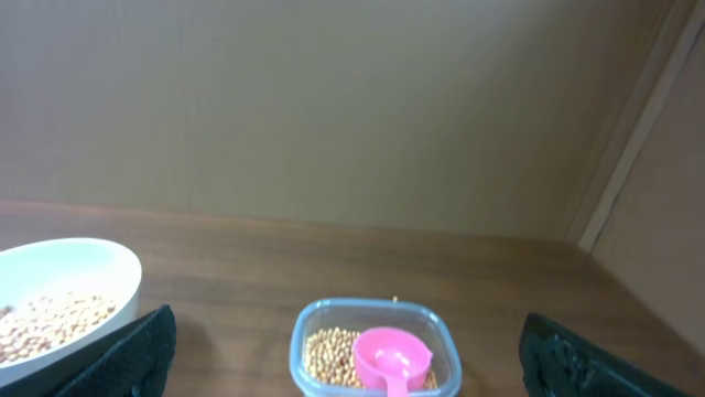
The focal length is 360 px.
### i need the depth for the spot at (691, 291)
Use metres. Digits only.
0.526

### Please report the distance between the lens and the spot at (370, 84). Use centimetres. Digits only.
58.7

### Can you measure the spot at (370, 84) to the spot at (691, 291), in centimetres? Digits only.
57.7

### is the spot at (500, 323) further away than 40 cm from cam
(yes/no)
yes

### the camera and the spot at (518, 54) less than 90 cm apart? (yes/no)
yes

